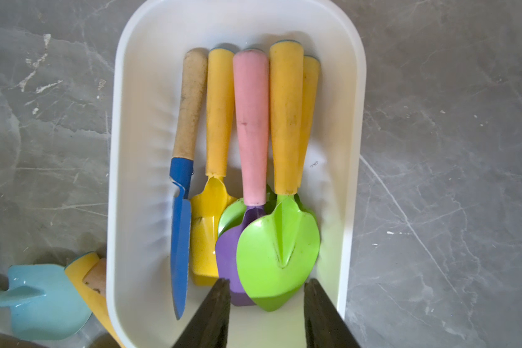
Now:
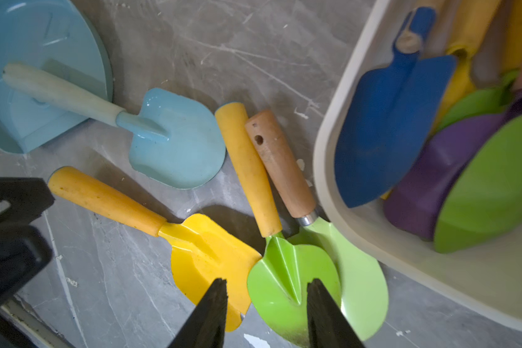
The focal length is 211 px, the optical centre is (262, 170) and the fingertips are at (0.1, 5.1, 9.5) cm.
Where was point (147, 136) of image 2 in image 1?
[24, 302]
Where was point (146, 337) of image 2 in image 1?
out of view
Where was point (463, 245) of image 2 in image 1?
[281, 302]
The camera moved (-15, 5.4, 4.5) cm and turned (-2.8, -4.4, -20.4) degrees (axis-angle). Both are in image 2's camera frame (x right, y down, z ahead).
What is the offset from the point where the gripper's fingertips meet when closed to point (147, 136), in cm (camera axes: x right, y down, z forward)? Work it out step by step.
In image 1: (24, 302)
Lens distortion: small
Corrected for the turn = (24, 302) rotated by (2.8, 4.4, 20.4) degrees = (36, 200)
Disparity in x = 36 - 147 = -111 px
Pixels from centre = 36 - 262 = -226 px
Depth = (focal length · move right - pixels from centre · move ahead) / disparity = (211 · (-15) - (-226) · 4.5) / (-111) = (-3165 - (-1017)) / (-111) = -2148 / (-111) = 19.4 cm
Right of the camera ≈ -10.7 cm
Down from the camera ≈ -2.9 cm
Offset = (right, down, depth) - fingertips = (-10.7, -2.9, 19.4) - (0.1, 5.1, 9.5) = (-10.8, -8.0, 9.9) cm
Would the fingertips close on that exact spot? no
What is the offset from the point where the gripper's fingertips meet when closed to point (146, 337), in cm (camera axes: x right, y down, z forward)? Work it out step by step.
In image 1: out of view, so can't triangulate
Depth by eye ≈ 21.4 cm
Right of the camera ≈ -11.8 cm
Down from the camera ≈ 15.9 cm
Offset = (right, down, depth) - fingertips = (-11.8, 15.9, 21.4) - (0.1, 5.1, 9.5) = (-11.9, 10.8, 11.9) cm
Would the fingertips close on that exact spot? no
